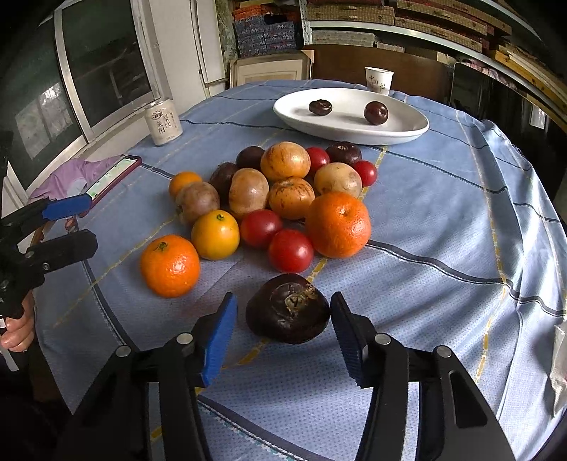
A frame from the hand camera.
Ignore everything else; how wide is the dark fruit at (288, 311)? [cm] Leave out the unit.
4.1
